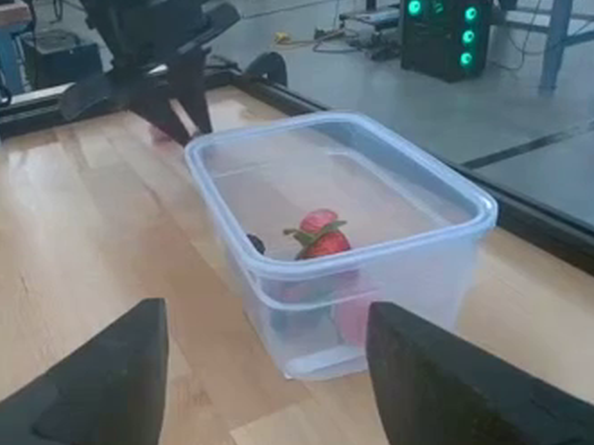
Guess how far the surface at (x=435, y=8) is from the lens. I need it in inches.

About 141.0 in

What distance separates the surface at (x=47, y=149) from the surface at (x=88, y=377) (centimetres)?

About 61.1 cm

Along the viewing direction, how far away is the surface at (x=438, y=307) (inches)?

About 11.8 in

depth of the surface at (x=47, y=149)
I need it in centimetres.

About 61.9 cm

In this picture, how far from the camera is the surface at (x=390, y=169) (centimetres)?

About 36.5 cm

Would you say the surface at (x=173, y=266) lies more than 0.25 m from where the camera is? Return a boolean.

True

